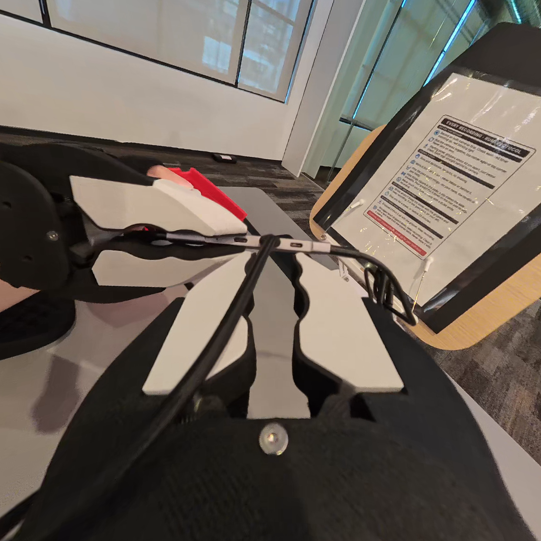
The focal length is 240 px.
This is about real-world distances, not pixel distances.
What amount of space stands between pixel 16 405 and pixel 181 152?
3.055 m

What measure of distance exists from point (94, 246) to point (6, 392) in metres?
0.254

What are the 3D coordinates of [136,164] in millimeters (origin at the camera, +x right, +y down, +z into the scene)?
(-83, -66, 154)

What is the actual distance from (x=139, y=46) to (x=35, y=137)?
1.162m

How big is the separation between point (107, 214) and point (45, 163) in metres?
0.034

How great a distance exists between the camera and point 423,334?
351 mm

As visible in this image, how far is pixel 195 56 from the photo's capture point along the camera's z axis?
2.338 metres

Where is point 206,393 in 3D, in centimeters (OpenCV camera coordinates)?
(-1.7, 3.2, 6.5)

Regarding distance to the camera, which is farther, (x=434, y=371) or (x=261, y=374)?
(x=261, y=374)

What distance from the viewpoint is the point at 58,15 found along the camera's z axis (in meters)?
1.764

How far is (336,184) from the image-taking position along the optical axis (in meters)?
0.465

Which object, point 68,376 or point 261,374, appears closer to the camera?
point 68,376

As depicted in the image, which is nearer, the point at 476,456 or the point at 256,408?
the point at 476,456

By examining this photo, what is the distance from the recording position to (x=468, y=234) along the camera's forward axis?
1.070 feet

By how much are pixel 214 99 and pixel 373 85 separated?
8.665 feet

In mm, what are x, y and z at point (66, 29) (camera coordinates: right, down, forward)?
(-1499, -1779, 1826)

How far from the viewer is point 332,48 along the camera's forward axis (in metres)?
2.681

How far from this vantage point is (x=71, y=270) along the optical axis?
0.150 m

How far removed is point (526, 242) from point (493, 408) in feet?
5.546

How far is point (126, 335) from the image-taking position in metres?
0.356

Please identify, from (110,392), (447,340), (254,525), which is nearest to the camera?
(254,525)

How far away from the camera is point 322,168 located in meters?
4.144

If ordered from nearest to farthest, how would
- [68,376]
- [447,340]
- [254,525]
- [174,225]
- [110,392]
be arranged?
1. [254,525]
2. [110,392]
3. [174,225]
4. [68,376]
5. [447,340]
